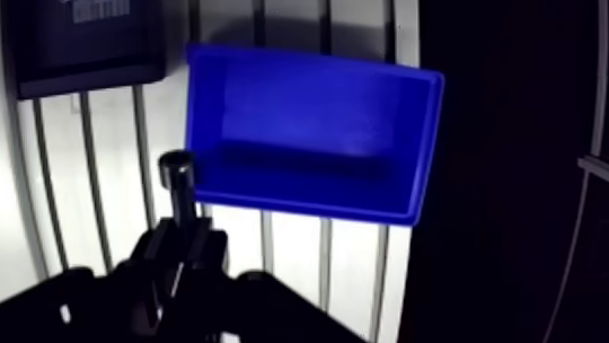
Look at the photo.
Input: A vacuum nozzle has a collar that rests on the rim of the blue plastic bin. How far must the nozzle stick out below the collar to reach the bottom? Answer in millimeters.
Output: 73 mm
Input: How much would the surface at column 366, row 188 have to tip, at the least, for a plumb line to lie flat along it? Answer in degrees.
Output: 4 deg
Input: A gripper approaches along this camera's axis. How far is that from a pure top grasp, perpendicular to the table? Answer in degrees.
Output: 17 deg
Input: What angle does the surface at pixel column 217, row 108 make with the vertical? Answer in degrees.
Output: 33 deg
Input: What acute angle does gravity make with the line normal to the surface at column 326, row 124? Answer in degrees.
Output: 4 deg
